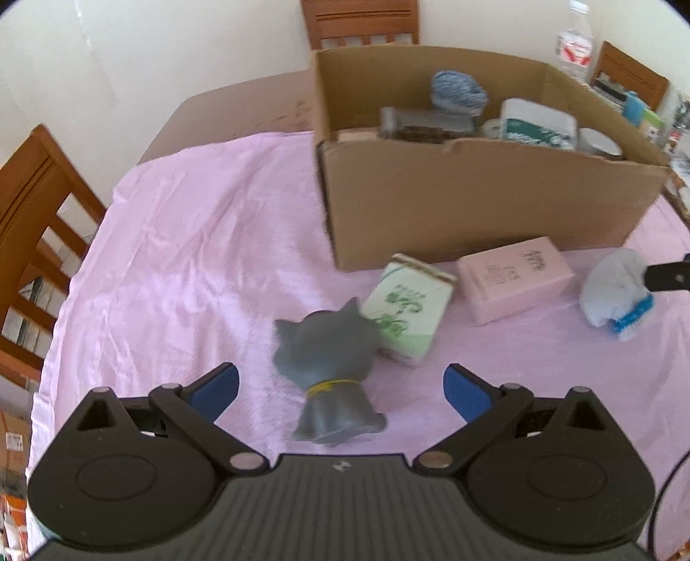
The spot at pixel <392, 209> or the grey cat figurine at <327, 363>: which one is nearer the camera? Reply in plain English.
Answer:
In the comparison between the spot at pixel <392, 209> and the grey cat figurine at <327, 363>, the closer to the camera is the grey cat figurine at <327, 363>.
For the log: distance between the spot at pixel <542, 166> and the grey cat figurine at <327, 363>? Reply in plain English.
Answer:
Between the spot at pixel <542, 166> and the grey cat figurine at <327, 363>, the distance is 160 mm.
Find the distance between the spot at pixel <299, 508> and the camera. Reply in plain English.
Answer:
The distance from the camera to the spot at pixel <299, 508> comes out to 45 mm.
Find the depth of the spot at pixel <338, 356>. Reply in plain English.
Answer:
In camera coordinates, the spot at pixel <338, 356> has a depth of 154 mm.
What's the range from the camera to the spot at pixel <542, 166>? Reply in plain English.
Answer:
The distance between the lens and the spot at pixel <542, 166> is 146 mm.
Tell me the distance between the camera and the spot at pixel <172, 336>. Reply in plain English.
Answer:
The z-distance from the camera to the spot at pixel <172, 336> is 207 mm.
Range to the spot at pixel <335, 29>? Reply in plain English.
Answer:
The spot at pixel <335, 29> lies at roughly 764 mm from the camera.
